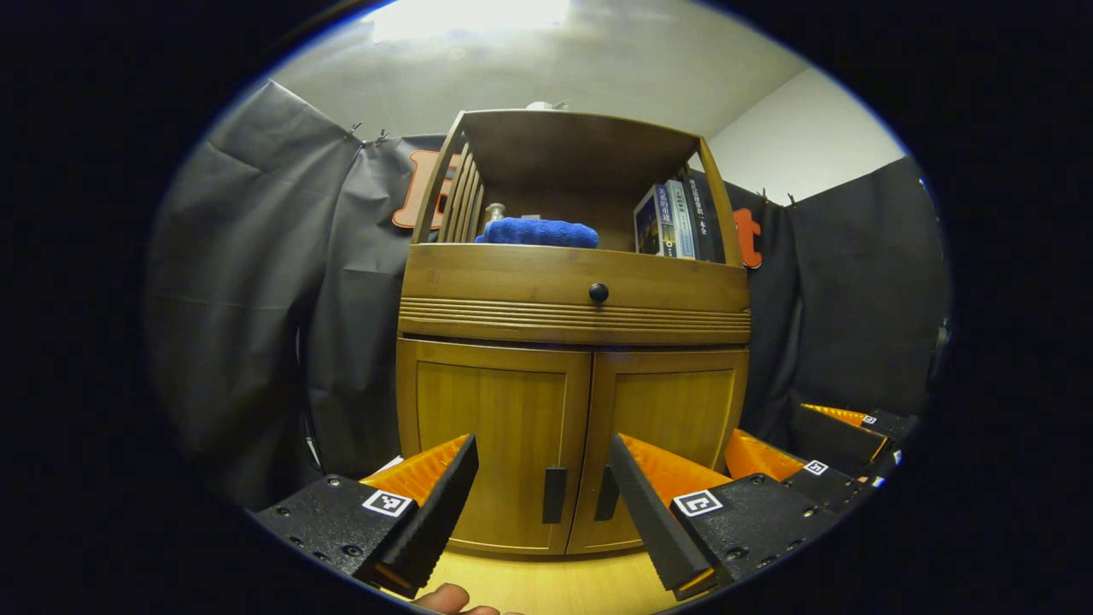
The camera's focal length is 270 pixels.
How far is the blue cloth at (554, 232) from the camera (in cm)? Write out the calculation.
Actual size ≈ 17.6 cm
Edge pixels: (485, 229), (598, 234)
Size in pixels = √((598 - 485)² + (234 - 229)²) = 113 px
Depth = focal length · actual size / size in pixels = 270 · 17.6 / 113 = 42.1 cm
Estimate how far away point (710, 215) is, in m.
0.463
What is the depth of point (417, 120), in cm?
75.1
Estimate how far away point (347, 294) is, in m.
0.594
